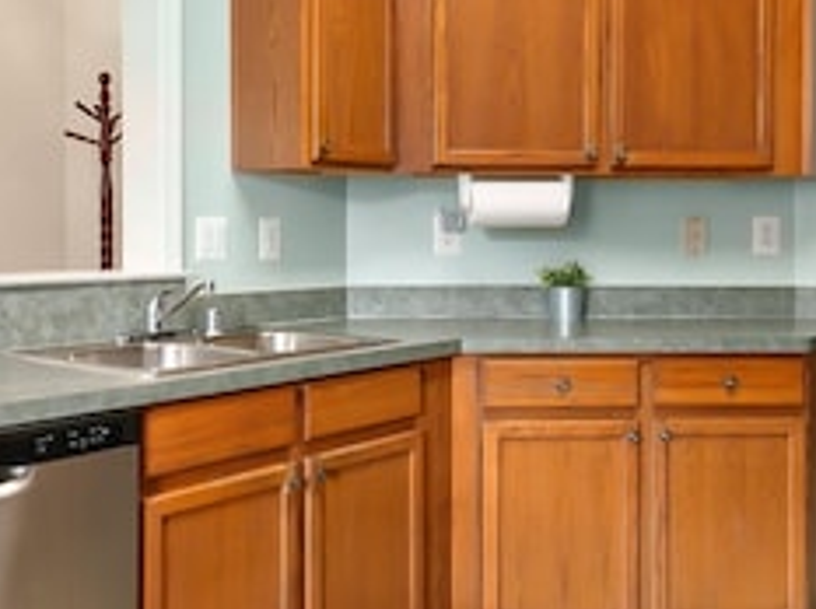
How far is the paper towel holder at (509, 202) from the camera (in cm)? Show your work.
Edge pixels: (458, 201), (574, 201)
Physical span: about 34.3 cm
Apparent span = 574 - 458 = 116 px
Focal length: about 1060 px
Depth = focal length * physical span / apparent span = 1060 * 34.3 / 116 = 313.4 cm
